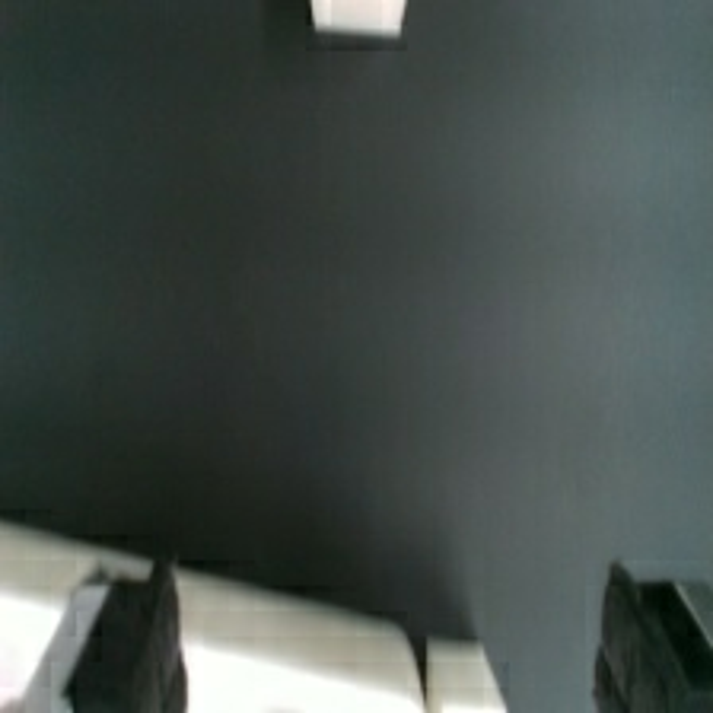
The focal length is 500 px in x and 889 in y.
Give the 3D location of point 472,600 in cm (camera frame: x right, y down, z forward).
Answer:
(4.2, 5.2, 18.8)

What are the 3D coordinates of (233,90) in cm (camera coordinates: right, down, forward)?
(-4.6, -5.2, 18.0)

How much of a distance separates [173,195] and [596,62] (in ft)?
0.509

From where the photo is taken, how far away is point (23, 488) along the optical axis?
18.3 centimetres

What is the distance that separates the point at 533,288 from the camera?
18.5 cm

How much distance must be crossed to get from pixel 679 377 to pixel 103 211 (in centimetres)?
21.3

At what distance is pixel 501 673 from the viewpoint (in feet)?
0.621

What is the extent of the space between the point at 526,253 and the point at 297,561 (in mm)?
106

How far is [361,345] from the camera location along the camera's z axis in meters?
0.184

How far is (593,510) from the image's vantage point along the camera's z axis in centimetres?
18.8

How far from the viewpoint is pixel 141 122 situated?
0.589 feet

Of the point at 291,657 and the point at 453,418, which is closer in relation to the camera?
the point at 291,657

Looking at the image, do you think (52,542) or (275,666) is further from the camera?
(52,542)

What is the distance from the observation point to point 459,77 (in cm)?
18.2

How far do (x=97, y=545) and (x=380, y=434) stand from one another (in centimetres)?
10.6

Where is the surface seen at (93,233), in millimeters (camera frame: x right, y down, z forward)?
(-96, -24, 181)

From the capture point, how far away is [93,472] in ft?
0.602

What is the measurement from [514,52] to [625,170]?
4.8cm

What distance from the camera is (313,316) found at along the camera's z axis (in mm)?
184

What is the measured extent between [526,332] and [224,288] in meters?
0.111
